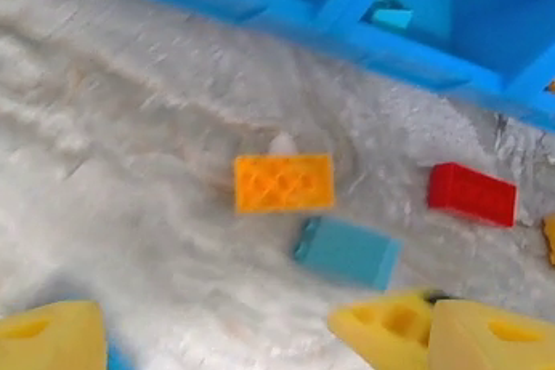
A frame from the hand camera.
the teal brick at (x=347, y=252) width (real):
3.5 cm.
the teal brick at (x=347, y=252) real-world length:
6.0 cm.
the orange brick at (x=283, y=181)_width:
3.4 cm.
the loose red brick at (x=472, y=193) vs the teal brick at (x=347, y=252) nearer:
The teal brick.
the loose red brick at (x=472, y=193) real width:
3.4 cm.
